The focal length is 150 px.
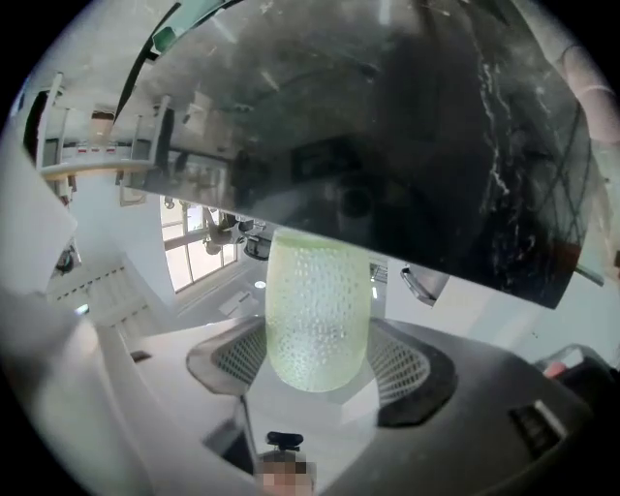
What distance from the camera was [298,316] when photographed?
0.289 ft

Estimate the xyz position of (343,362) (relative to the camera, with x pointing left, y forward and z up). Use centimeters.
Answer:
(-2.3, 8.7, -8.3)

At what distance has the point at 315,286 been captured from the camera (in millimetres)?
86

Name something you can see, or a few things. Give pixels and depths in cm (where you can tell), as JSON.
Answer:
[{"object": "counter", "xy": [407, 125]}, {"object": "cup", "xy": [319, 311], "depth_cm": 8.7}]

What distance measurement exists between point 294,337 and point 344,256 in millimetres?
64

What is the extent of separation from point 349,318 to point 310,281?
0.035 m

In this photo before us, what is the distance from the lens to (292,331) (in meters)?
0.089

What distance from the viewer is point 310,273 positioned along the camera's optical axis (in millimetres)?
86

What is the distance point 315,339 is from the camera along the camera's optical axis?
0.087m

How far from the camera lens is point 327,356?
0.087 meters

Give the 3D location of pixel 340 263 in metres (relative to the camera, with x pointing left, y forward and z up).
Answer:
(-0.017, 0.085, -0.011)

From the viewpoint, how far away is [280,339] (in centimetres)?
9.0

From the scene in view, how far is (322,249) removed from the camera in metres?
0.085

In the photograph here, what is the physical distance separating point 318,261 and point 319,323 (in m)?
0.040

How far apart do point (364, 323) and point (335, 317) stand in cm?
2.1
